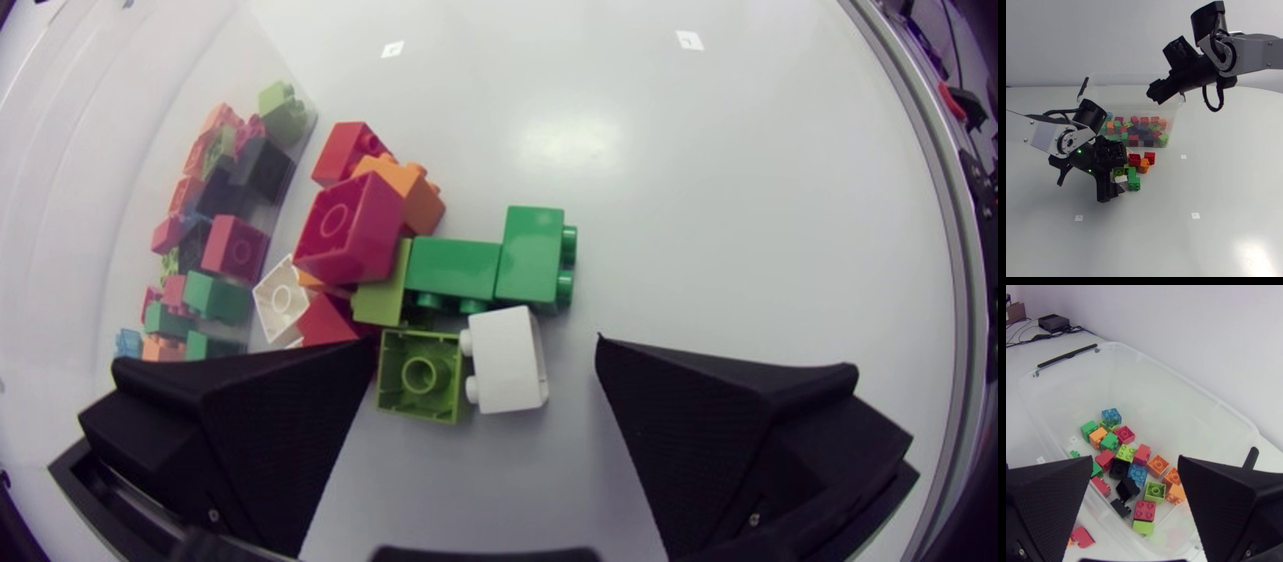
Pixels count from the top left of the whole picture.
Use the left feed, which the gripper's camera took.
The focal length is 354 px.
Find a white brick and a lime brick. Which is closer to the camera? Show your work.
White brick: at (507, 359), depth ≈ 10.3 cm
Lime brick: at (423, 374), depth ≈ 12.5 cm
Depths: 10.3 < 12.5
Closer to the camera: white brick
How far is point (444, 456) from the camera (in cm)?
12.7
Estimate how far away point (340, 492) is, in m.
0.131
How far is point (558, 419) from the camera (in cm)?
12.2
